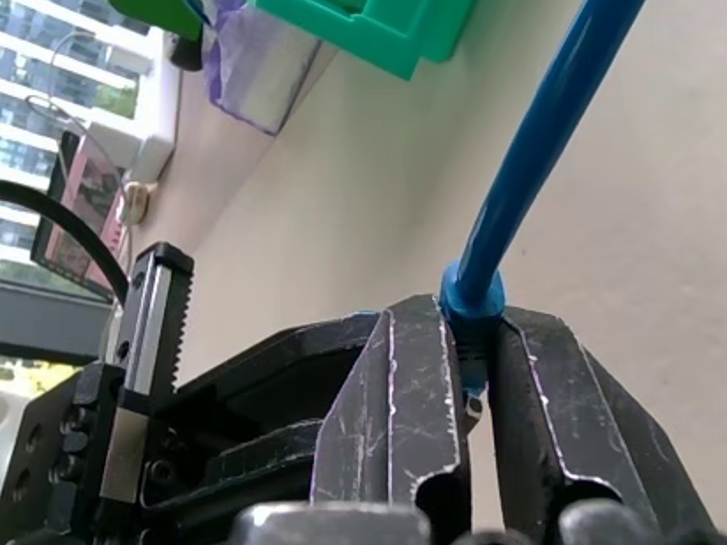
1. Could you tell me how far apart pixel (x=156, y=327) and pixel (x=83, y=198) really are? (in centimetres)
Approx. 71.3 centimetres.
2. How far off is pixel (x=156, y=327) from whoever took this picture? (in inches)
Approx. 6.3 inches.
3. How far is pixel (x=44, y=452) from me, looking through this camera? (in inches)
Approx. 5.5 inches.
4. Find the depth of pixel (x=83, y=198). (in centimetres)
Approx. 81.4 centimetres.
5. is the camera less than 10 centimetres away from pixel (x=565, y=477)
Yes.
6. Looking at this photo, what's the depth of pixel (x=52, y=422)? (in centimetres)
Approx. 14.3 centimetres.
